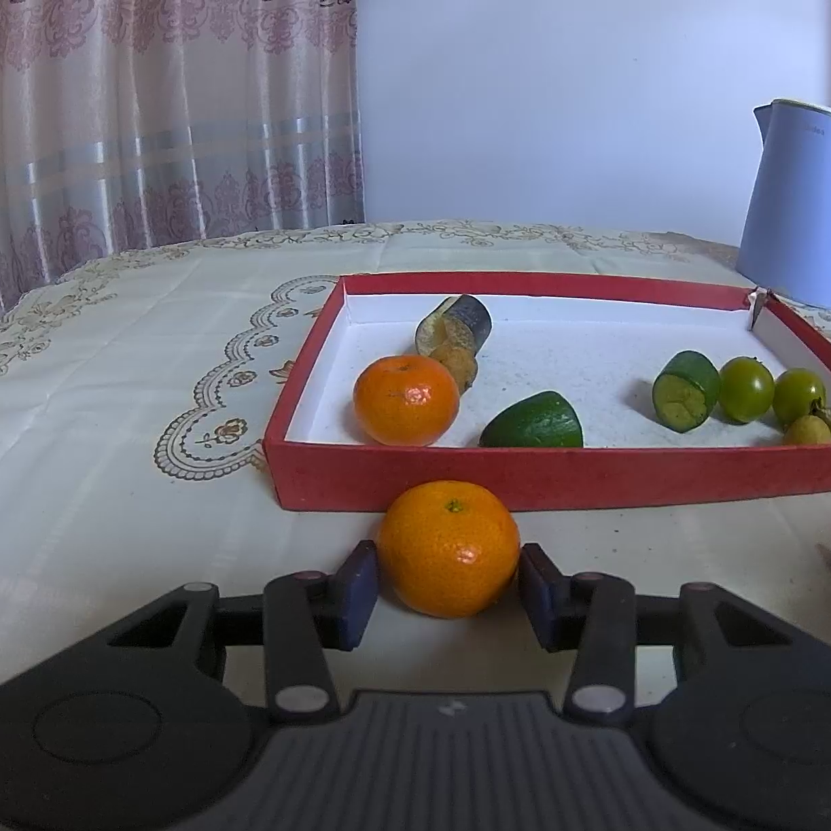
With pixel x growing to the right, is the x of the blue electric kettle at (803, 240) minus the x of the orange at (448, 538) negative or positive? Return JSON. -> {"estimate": "positive"}
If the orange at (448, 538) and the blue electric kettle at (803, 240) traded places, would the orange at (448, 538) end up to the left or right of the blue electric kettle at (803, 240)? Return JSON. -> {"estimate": "right"}
